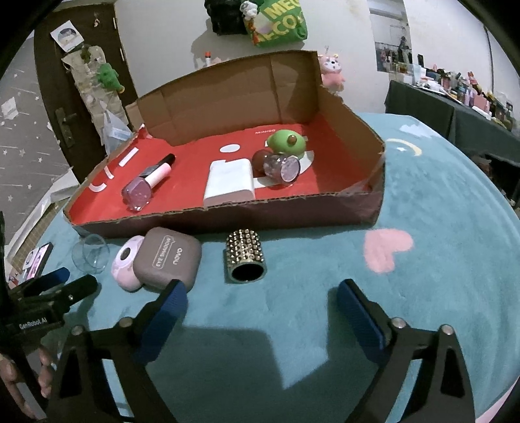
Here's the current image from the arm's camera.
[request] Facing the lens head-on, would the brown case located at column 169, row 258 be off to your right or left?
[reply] Right.
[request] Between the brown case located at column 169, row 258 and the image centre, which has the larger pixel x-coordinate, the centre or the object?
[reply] The centre.
